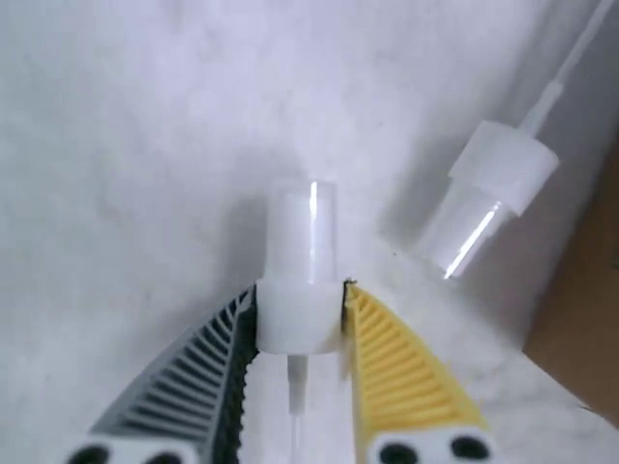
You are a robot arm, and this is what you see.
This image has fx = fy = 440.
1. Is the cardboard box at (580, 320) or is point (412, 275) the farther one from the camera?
Point (412, 275)
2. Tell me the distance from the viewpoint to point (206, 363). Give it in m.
Around 0.097 meters
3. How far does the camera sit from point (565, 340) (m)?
Around 0.115 meters
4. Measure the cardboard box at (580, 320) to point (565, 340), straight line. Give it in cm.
Around 0.7 centimeters
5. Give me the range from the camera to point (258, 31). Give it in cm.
Around 13.0 centimeters
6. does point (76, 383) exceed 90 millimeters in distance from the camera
Yep
